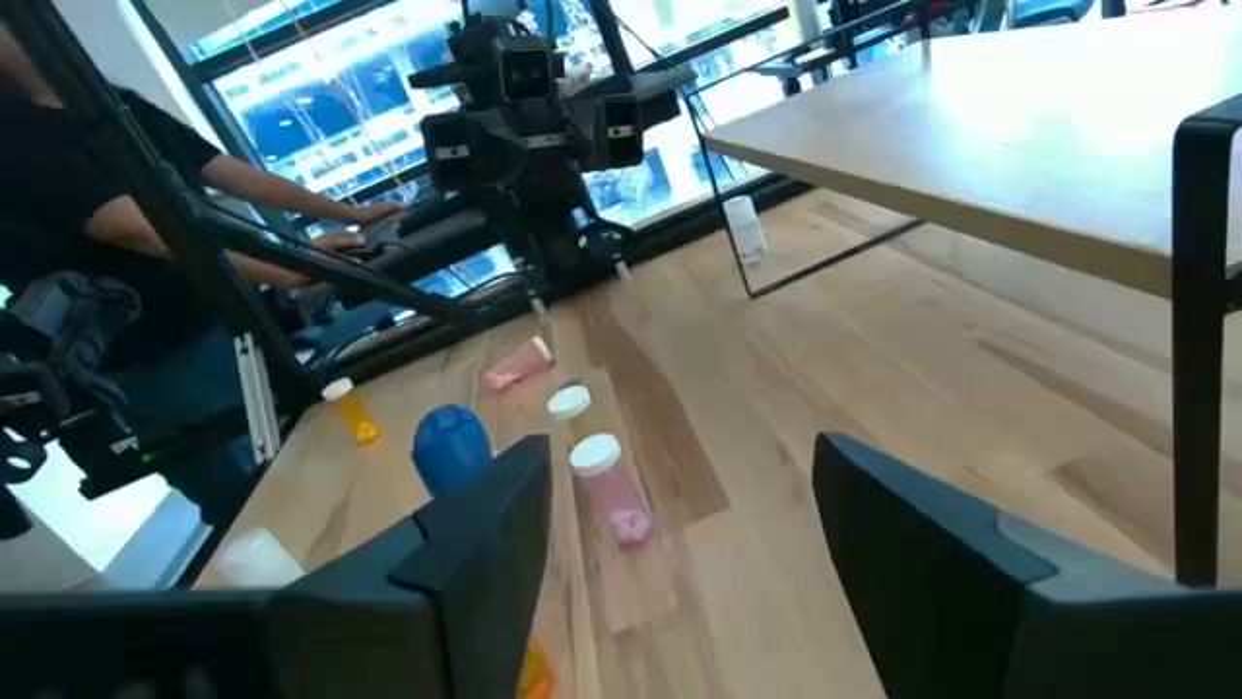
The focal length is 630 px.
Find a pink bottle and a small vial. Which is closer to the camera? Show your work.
Pink bottle: at (602, 472), depth ≈ 32.1 cm
Small vial: at (338, 395), depth ≈ 57.7 cm
Compare the depths: 32.1 < 57.7
Closer to the camera: pink bottle
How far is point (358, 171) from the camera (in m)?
3.461
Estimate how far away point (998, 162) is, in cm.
23.0
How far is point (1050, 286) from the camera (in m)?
0.408
